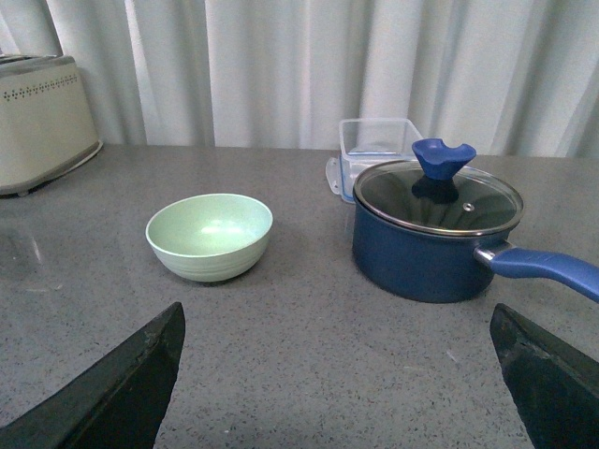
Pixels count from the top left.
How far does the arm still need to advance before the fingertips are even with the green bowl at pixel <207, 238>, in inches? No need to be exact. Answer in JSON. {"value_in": 12}
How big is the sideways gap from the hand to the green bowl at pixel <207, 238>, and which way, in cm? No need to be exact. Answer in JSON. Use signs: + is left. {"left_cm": 12}
